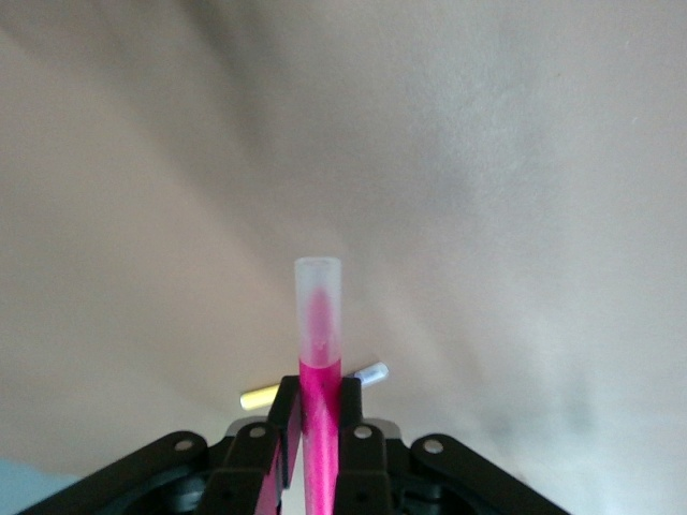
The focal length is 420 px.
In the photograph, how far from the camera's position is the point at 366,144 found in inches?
10.13

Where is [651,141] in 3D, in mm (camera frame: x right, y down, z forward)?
(180, -72, 244)

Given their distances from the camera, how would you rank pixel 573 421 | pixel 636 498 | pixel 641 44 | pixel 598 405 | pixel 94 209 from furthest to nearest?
pixel 636 498 > pixel 573 421 > pixel 598 405 > pixel 94 209 > pixel 641 44

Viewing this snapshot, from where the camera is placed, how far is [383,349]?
42.3 cm

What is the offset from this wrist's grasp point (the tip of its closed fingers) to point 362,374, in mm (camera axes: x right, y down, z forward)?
(27, 60, 285)

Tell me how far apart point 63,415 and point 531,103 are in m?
0.684

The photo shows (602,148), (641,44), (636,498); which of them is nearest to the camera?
(641,44)

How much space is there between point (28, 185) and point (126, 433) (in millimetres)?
467

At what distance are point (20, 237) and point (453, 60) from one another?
348 millimetres

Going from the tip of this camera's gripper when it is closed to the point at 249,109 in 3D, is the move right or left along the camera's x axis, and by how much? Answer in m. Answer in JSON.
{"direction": "left", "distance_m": 0.047}

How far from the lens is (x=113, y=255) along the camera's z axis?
340 millimetres

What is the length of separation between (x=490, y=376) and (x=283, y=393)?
1.181 ft

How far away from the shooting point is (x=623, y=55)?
21.1cm

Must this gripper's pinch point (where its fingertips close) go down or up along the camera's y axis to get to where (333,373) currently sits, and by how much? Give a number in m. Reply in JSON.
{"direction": "up", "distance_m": 0.022}

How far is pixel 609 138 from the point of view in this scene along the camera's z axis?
24.5 centimetres

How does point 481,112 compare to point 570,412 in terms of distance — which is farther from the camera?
point 570,412

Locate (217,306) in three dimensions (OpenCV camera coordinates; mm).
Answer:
(-120, 41, 384)

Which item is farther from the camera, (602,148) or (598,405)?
(598,405)

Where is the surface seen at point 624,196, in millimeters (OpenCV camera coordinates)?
(184, -43, 274)

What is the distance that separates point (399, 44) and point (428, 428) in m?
0.490

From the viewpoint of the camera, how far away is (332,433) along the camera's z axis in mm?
153

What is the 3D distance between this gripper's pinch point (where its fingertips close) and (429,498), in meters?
0.066

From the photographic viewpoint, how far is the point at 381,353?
42.9 centimetres

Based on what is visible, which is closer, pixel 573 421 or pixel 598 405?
pixel 598 405

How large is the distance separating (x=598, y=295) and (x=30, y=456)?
0.900 meters

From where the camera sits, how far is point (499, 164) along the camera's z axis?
262 mm

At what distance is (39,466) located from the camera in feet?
2.460
